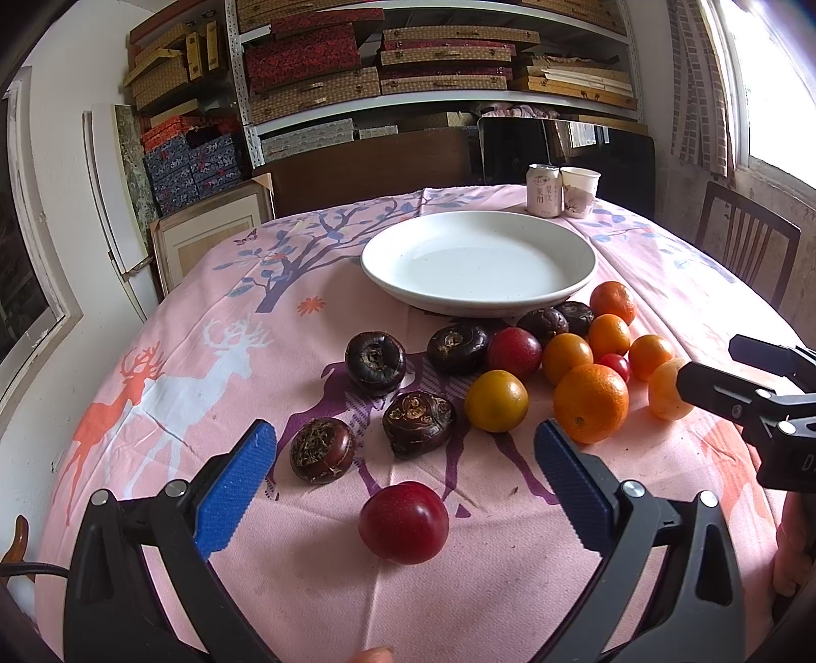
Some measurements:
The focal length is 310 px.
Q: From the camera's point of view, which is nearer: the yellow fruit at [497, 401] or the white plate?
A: yellow fruit
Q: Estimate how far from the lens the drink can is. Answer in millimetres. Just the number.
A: 442
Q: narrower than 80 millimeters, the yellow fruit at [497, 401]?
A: Yep.
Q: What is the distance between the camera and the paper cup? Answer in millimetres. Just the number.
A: 419
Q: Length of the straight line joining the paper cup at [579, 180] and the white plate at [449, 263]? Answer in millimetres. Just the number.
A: 305
